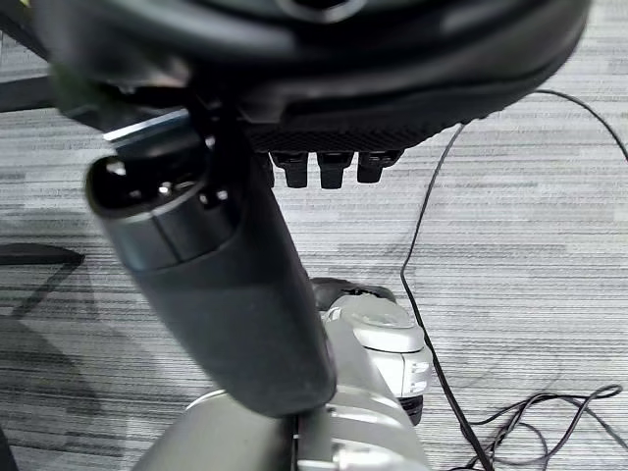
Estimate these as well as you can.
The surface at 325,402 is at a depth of 9.7 cm.
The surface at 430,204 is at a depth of 61.8 cm.
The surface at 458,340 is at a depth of 60.2 cm.
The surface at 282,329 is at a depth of 7.1 cm.
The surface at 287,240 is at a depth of 7.1 cm.
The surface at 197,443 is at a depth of 10.0 cm.
